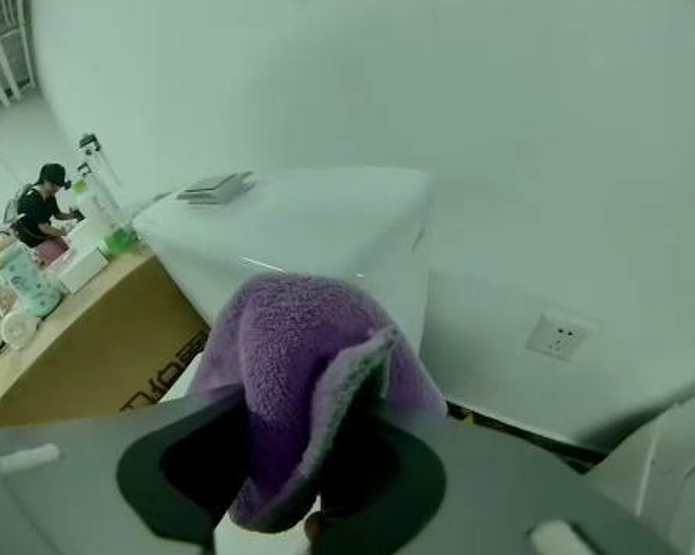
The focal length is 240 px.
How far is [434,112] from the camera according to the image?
235 mm

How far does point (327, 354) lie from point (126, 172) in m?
1.389

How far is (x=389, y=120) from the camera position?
0.263m

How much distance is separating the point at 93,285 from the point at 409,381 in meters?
0.548

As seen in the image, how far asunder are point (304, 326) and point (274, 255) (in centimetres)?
4.1

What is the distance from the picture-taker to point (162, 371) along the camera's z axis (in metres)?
0.366

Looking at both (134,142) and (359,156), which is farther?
(134,142)

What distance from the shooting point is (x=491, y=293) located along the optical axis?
356 millimetres

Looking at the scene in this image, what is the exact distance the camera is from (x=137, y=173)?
2.391 feet

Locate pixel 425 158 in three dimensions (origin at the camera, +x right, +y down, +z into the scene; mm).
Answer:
(100, -143, 277)

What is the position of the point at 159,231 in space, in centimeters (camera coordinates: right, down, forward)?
(-17.4, -4.4, 17.6)

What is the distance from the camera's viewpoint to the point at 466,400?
571mm

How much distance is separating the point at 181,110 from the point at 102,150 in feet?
3.786

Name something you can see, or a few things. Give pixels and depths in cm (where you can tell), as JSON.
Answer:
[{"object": "cloth", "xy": [312, 365], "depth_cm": 9.0}, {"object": "tank", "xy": [290, 231]}, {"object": "wall socket", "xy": [557, 335]}]

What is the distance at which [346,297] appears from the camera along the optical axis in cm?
10.5

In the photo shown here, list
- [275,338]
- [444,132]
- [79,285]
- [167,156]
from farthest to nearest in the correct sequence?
[167,156]
[79,285]
[444,132]
[275,338]

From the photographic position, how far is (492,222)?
288 millimetres

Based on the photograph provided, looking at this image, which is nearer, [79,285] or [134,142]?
[79,285]
